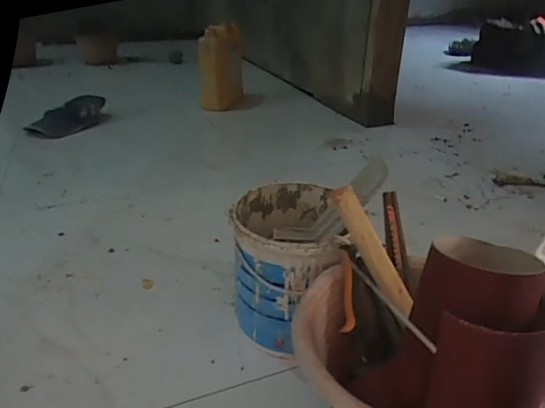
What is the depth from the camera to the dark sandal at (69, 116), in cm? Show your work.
Edge pixels: (24, 130), (105, 98)
Actual size across the view ~ 28.1 cm
Size in the image = sqrt((105 - 24)**2 + (130 - 98)**2) = 87 px
Focal length ~ 450 px
Depth = focal length * actual size / size in the image = 450 * 28.1 / 87 = 145.3 cm
